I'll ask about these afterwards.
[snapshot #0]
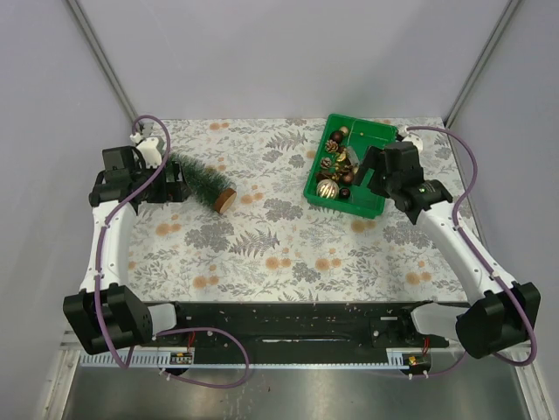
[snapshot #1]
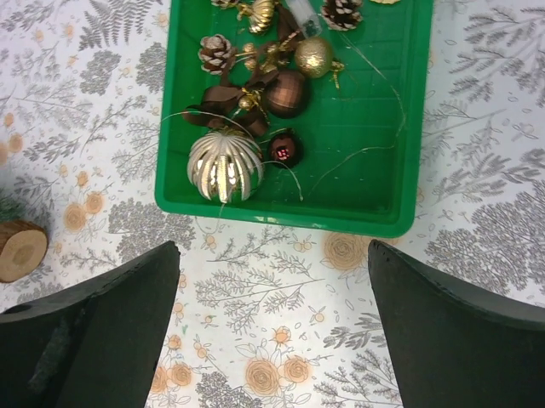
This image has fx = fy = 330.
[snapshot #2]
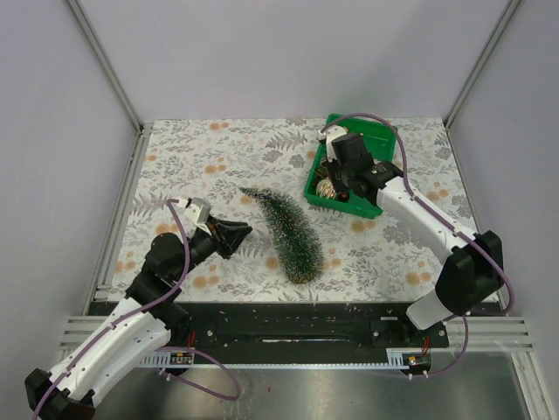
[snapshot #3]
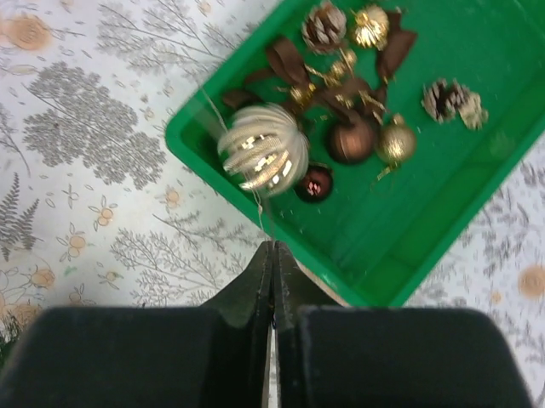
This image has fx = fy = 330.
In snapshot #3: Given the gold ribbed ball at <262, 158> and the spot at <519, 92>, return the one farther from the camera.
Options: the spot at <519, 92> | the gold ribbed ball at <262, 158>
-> the spot at <519, 92>
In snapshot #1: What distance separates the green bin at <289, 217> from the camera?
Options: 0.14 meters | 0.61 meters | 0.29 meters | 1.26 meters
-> 0.29 meters
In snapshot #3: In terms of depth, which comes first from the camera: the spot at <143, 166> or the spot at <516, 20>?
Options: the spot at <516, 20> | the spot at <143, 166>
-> the spot at <143, 166>
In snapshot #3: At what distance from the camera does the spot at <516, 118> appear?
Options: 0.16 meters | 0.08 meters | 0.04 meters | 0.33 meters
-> 0.33 meters
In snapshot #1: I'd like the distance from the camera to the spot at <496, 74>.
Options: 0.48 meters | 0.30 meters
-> 0.30 meters
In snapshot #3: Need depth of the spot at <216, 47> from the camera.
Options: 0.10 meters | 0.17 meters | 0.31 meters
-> 0.31 meters
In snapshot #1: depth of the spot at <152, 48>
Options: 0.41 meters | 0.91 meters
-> 0.41 meters
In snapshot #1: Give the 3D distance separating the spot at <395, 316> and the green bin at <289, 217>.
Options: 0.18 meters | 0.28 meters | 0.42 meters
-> 0.18 meters
